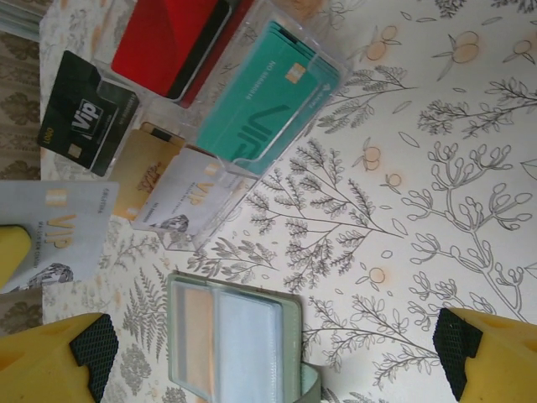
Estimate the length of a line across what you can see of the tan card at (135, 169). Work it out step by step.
Actual span ≈ 3.1 cm
Opposite edges: (117, 159), (156, 181)
Span in the image = √((156 − 117)² + (181 − 159)²) = 45 px
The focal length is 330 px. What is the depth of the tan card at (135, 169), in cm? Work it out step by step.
Depth = focal length × actual span / span in the image = 330 × 3.1 / 45 = 22.7 cm
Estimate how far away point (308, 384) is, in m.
0.214
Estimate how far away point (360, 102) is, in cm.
19.5
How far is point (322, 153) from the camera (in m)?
0.212
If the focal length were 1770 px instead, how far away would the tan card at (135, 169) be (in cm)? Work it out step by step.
Depth = focal length × actual span / span in the image = 1770 × 3.1 / 45 = 121.9 cm
